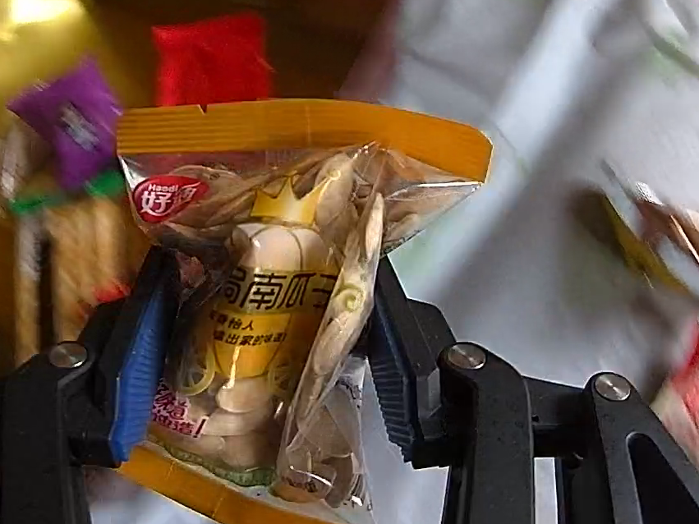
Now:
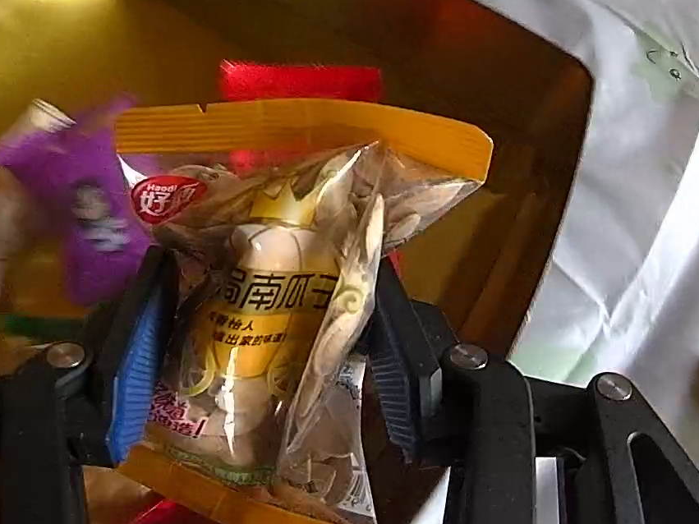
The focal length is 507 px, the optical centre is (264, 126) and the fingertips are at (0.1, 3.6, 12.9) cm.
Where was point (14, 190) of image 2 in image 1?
[20, 127]
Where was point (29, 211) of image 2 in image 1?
[32, 140]
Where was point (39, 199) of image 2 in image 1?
[38, 129]
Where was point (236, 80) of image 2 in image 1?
[168, 42]
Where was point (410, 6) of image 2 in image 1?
out of view
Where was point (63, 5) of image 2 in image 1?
[48, 24]
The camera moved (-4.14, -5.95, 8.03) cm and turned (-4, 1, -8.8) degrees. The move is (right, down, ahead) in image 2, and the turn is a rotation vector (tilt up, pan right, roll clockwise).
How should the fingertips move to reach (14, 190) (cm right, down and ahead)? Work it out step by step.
Match in image 1: (20, 127)
Lens distortion: too large to triangulate
Depth by eye ≈ 16.7 cm
Right of the camera ≈ -9.1 cm
Down from the camera ≈ 2.3 cm
From the fingertips = (right, down, depth) − fingertips = (-9.1, 2.3, 16.7) − (0.1, 3.6, 12.9) = (-9.2, -1.3, 3.8) cm
Between the fingers? no
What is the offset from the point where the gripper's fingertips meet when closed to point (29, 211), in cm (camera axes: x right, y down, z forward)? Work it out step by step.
Match in image 1: (32, 140)
Lens distortion: too large to triangulate
Depth by eye ≈ 17.0 cm
Right of the camera ≈ -8.6 cm
Down from the camera ≈ 3.1 cm
From the fingertips = (right, down, depth) − fingertips = (-8.6, 3.1, 17.0) − (0.1, 3.6, 12.9) = (-8.7, -0.5, 4.1) cm
Between the fingers? no
